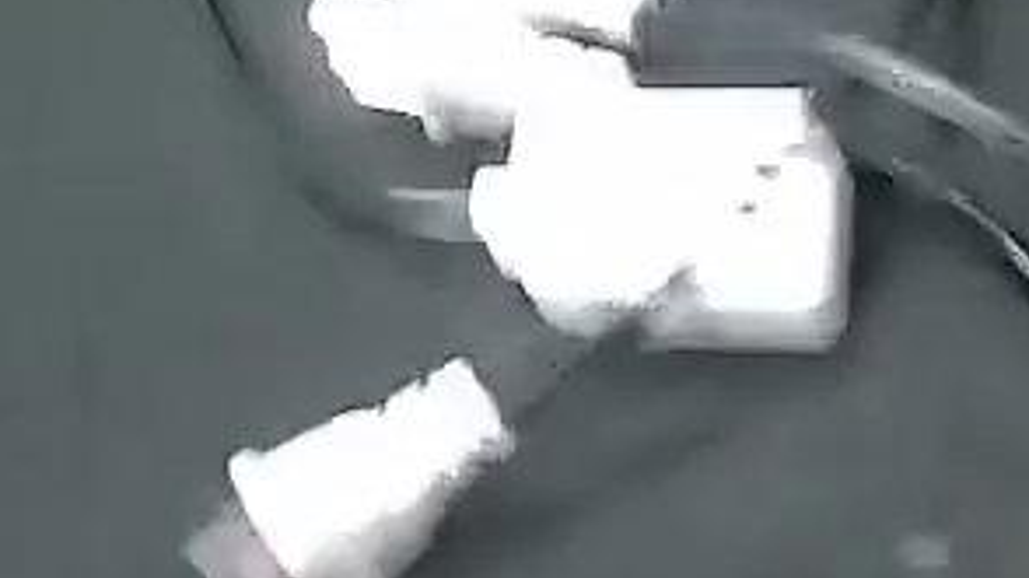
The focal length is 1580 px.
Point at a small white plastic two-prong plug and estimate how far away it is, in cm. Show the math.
Position in the image: (341, 502)
Edge pixels: (203, 574), (511, 440)
Span in the image = sqrt((511 - 203)^2 + (574 - 440)^2) = 336 px
Physical span: about 5.4 cm
Distance = focal length * physical span / span in the image = 1580 * 5.4 / 336 = 25.4 cm
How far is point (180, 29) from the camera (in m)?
0.30
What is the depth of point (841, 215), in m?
0.25
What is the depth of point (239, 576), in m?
0.25
